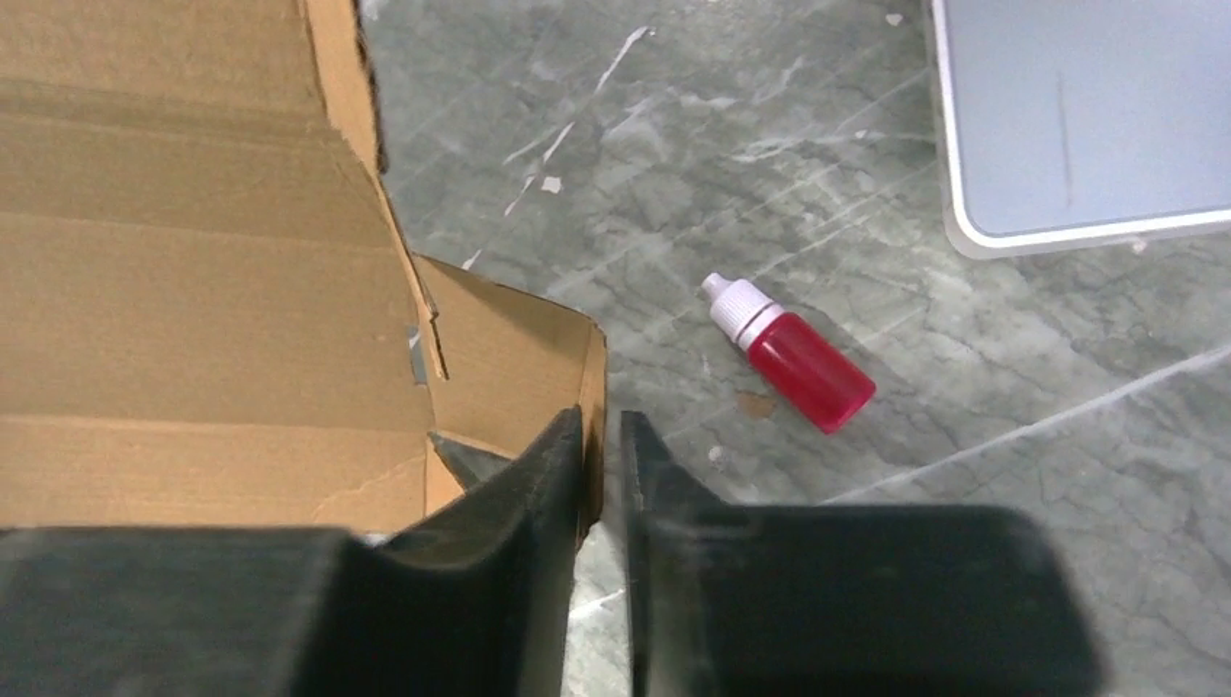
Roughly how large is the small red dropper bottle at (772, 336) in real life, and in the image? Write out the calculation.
Physical span ≈ 5.9 cm
Opposite edges: (709, 276), (854, 413)
Span in pixels = √((854 − 709)² + (413 − 276)²) = 199 px
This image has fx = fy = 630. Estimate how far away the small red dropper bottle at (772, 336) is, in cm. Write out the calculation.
Depth = focal length × physical span / span in pixels = 630 × 5.9 / 199 = 18.7 cm
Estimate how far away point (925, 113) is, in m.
0.19
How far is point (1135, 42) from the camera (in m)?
0.15
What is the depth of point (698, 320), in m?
0.21
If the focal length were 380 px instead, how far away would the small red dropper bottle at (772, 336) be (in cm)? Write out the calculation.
Depth = focal length × physical span / span in pixels = 380 × 5.9 / 199 = 11.3 cm
